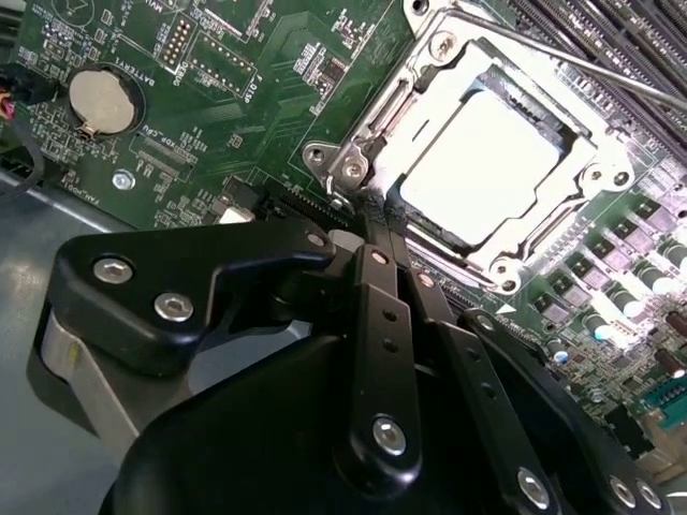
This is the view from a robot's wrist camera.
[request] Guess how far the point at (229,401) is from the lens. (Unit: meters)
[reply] The point at (229,401) sits about 0.065 m away.
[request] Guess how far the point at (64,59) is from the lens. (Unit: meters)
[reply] The point at (64,59) sits about 0.133 m away.
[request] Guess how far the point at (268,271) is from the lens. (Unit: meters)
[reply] The point at (268,271) sits about 0.099 m away.
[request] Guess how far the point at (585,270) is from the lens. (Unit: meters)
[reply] The point at (585,270) sits about 0.165 m away.
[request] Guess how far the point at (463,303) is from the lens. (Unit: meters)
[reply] The point at (463,303) sits about 0.178 m away.
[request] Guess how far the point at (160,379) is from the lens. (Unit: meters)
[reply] The point at (160,379) sits about 0.070 m away.
